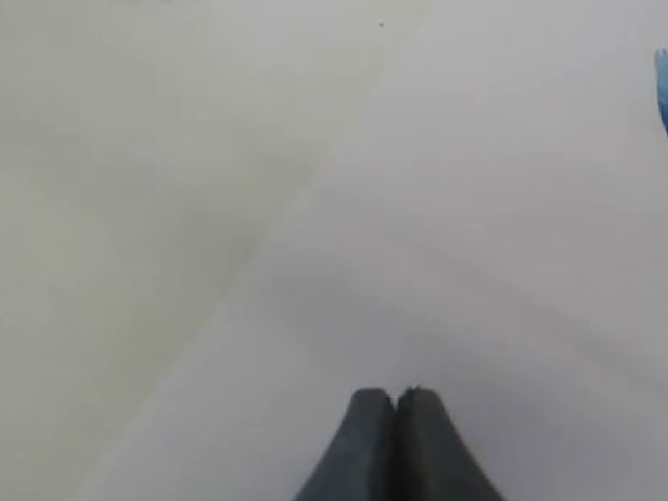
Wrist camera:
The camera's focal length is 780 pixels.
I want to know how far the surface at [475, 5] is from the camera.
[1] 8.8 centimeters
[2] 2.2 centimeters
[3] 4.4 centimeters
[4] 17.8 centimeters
4
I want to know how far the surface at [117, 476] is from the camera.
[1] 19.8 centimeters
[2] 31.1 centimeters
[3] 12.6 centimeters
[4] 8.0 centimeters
3
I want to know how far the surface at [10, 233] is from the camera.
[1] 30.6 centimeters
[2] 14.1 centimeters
2
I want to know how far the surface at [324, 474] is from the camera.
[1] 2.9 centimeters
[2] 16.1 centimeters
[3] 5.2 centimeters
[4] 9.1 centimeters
4
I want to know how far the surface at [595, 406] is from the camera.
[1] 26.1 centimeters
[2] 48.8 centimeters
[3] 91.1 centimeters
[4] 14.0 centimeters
4
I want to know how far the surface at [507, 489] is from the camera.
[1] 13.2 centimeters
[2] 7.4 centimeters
1
